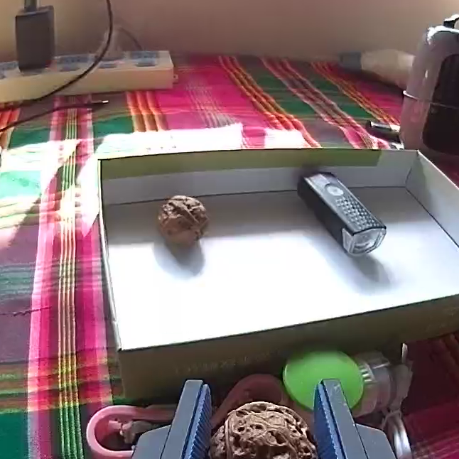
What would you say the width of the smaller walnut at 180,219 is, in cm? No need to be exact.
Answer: 3 centimeters
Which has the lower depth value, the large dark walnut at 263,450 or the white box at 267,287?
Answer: the large dark walnut
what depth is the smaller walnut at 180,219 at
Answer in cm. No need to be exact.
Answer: 24 centimeters
